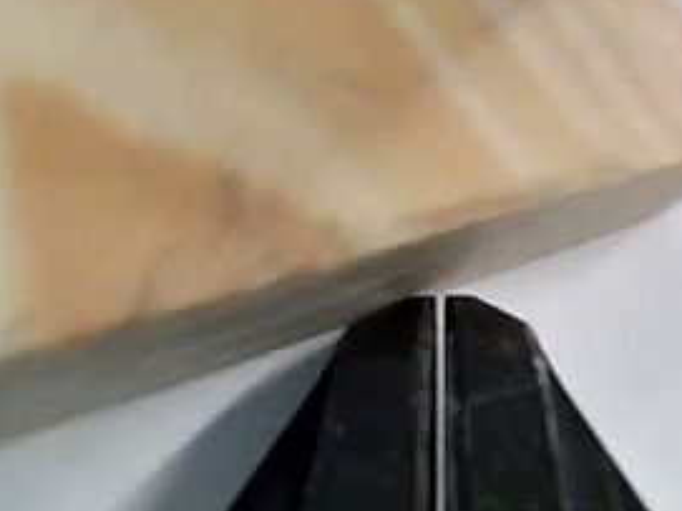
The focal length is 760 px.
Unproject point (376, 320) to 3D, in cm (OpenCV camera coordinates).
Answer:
(0.4, 0.7, 7.9)

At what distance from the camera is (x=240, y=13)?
0.257 ft

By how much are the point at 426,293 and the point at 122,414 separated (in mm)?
38

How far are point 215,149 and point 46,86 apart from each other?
0.048ft

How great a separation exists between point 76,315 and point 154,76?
23 mm

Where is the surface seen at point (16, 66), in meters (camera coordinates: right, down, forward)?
(-0.027, -0.016, 0.068)

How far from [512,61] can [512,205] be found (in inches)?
0.81

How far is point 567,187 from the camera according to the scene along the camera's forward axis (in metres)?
0.088

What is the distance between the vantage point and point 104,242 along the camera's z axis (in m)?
0.065

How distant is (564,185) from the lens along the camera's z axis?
0.289 feet

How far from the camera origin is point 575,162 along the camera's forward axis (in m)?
0.090

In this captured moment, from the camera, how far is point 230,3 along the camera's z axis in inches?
3.08

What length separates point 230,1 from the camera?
78mm

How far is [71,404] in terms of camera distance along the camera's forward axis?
0.249ft

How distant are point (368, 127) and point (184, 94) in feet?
0.061

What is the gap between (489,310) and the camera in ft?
0.260

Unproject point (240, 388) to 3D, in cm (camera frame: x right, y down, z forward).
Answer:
(-1.0, 1.4, 8.1)

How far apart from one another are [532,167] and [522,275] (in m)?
0.026
